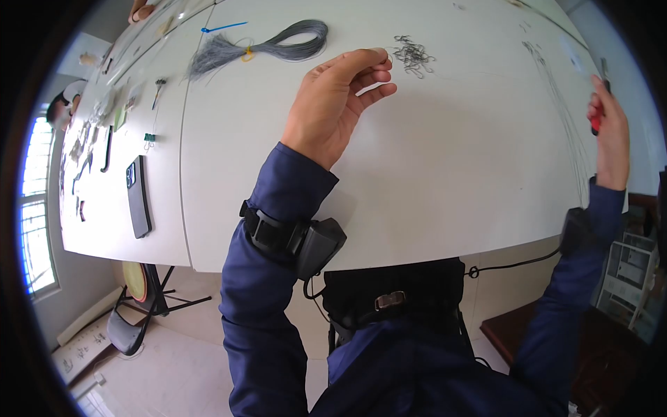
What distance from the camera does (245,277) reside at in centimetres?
20.3

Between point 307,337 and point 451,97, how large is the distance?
68.82 inches

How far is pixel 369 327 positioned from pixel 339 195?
25.3 cm

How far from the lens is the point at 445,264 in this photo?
415 millimetres

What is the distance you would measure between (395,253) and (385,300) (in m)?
0.18

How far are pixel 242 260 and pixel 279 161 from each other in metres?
0.11

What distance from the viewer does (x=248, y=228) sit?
0.645 feet

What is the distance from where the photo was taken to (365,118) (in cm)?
24.4

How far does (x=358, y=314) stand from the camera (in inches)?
15.54

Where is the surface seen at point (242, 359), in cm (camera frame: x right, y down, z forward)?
(-10.4, 16.3, 17.5)

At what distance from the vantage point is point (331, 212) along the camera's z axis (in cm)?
25.6

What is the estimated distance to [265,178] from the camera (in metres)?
0.18

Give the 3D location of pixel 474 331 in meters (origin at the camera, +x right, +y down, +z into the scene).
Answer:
(0.894, 0.783, 0.976)

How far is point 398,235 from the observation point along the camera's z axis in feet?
0.80

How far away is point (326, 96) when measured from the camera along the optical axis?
0.507 ft

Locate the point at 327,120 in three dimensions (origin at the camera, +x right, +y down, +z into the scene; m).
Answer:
(-0.006, -0.072, 0.165)

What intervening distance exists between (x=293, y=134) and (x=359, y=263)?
0.560ft

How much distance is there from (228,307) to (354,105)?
26.4cm
